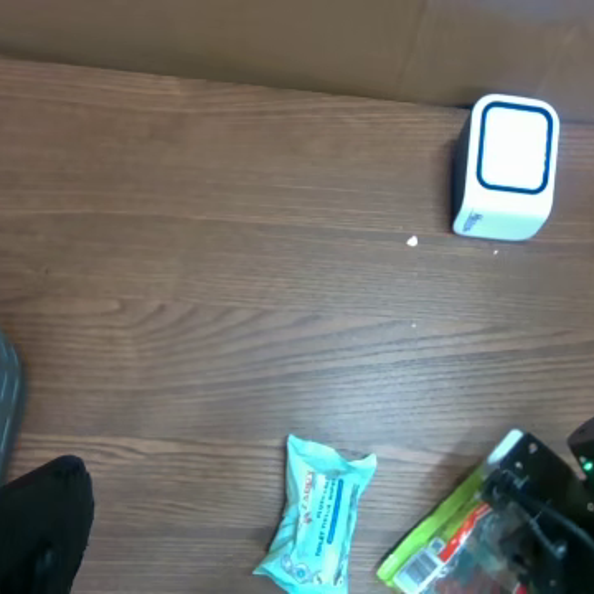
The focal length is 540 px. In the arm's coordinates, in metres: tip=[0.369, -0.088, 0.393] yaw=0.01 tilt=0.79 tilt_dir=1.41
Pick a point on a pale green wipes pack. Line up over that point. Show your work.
Pale green wipes pack: pixel (307, 560)
Where the gripper would land: (288, 477)
Offset right in the image ≈ 0.017 m
Offset up in the image ≈ -0.062 m
Image right, in the arm's axes = (cos(yaw), sin(yaw)) = (cos(0.01), sin(0.01)) = (1.000, 0.010)
Image up, in the arm's axes = (-sin(yaw), cos(yaw)) = (-0.010, 1.000)
Move = offset right × image right + offset up × image up = 0.017 × (1.000, 0.010) + (-0.062) × (-0.010, 1.000) = (0.018, -0.062) m
Target = tip + move = (0.369, -0.088) + (0.018, -0.062) = (0.387, -0.150) m
Distance to move = √(0.018² + (-0.062)²) = 0.065 m
Lined up before moving (within 0.02 m)? 0.065 ≥ 0.02, so no
